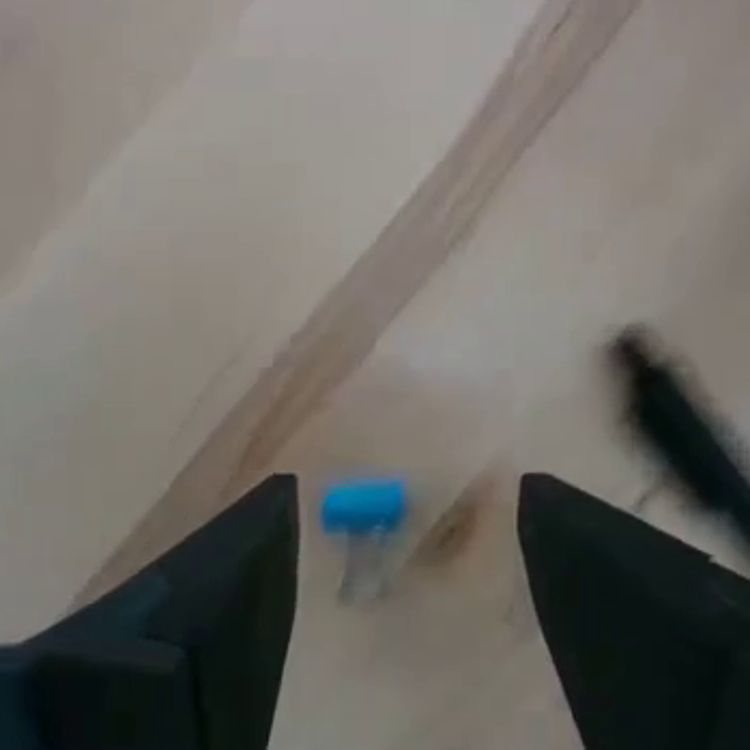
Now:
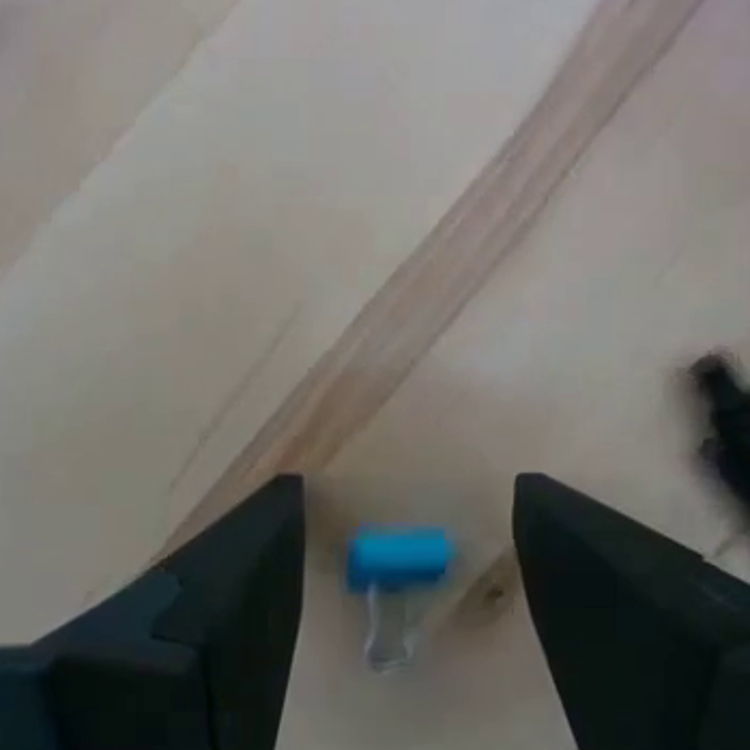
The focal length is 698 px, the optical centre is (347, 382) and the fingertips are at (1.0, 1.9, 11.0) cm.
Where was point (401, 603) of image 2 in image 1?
[372, 548]
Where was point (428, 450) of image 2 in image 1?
[384, 420]
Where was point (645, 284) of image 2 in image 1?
[571, 272]
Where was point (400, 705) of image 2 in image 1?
[375, 636]
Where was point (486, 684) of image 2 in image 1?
[452, 616]
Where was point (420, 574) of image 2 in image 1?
[385, 518]
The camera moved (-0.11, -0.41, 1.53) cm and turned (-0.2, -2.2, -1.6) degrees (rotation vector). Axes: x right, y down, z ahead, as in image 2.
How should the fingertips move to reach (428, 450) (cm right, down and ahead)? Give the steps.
In image 1: (384, 420)
Lens distortion: small
Without the rotation = (384, 420) rotated by (0.2, 2.2, 1.6) degrees = (410, 419)
Disparity in y = 419 − 450 = -31 px
Pixels from centre = 419 − 382 = 37 px
Depth = (focal length × move down − pixels from centre × move ahead) / disparity = (698 × (-0.41) − 37 × 1.53) / (-31) = (-286.18 − 56.61) / (-31) = -342.79 / (-31) = 11.1 cm
Right of the camera = (x − centre x) × depth / focal length = (428 − 347) × 11.1 / 698 = 1.3 cm
Down from the camera = (y − centre y) × depth / focal length = (450 − 382) × 11.1 / 698 = 1.1 cm
From the fingertips = (right, down, depth) − fingertips = (1.3, 1.1, 11.1) − (1.0, 1.9, 11.0) = (0.3, -0.8, 0.1) cm
Would the fingertips close on that exact spot? yes
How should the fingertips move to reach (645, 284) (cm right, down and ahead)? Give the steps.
In image 1: (571, 272)
Lens distortion: small
Without the rotation = (571, 272) rotated by (0.2, 2.2, 1.6) degrees = (604, 275)
Disparity in x = 604 − 645 = -41 px
Pixels from centre = 604 − 347 = 257 px
Depth = (focal length × move right − pixels from centre × move ahead) / disparity = (698 × (-0.11) − 257 × 1.53) / (-41) = (-76.78 − 393.21) / (-41) = -469.99 / (-41) = 11.5 cm
Right of the camera = (x − centre x) × depth / focal length = (645 − 347) × 11.5 / 698 = 4.9 cm
Down from the camera = (y − centre y) × depth / focal length = (284 − 382) × 11.5 / 698 = -1.6 cm
From the fingertips = (right, down, depth) − fingertips = (4.9, -1.6, 11.5) − (1.0, 1.9, 11.0) = (3.9, -3.5, 0.5) cm
Would the fingertips close on that exact spot? no
